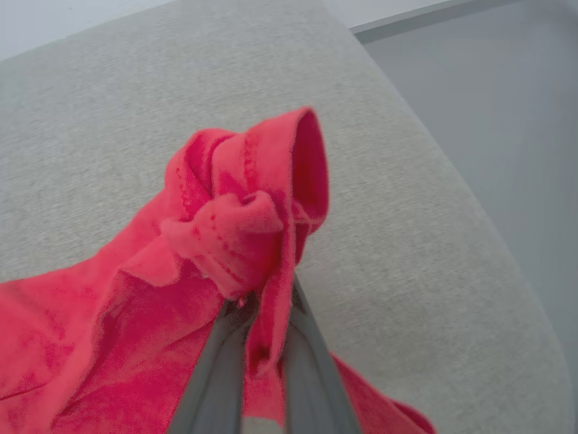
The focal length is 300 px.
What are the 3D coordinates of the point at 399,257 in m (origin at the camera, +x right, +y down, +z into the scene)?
(0.069, 0.025, 0.195)

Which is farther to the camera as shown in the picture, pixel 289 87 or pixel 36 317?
pixel 289 87

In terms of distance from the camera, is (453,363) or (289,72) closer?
(453,363)

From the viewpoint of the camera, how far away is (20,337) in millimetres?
149

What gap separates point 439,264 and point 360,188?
0.068m

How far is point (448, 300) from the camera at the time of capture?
0.603 ft

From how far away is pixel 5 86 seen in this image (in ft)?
0.868

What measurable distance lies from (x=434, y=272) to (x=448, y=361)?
0.161 ft

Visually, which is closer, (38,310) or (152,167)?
(38,310)

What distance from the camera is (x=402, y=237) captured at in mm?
199

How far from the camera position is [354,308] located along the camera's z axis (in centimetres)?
18.1

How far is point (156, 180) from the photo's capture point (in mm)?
212

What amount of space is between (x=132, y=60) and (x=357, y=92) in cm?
21.4

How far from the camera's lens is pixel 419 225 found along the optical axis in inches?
7.96

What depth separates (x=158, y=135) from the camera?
0.758ft

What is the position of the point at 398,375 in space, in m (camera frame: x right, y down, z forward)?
(0.059, 0.086, 0.167)

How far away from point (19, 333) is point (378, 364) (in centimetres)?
20.2
